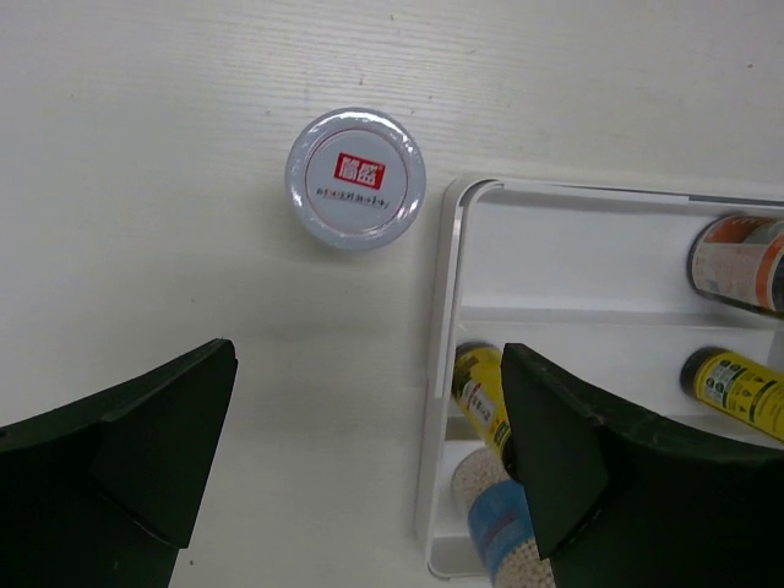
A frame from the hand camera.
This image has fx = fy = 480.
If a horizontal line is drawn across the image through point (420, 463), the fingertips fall above it.
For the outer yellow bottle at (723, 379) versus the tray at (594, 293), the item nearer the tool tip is the tray.
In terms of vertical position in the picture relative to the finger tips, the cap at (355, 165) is further up.
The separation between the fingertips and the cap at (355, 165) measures 92 millimetres.
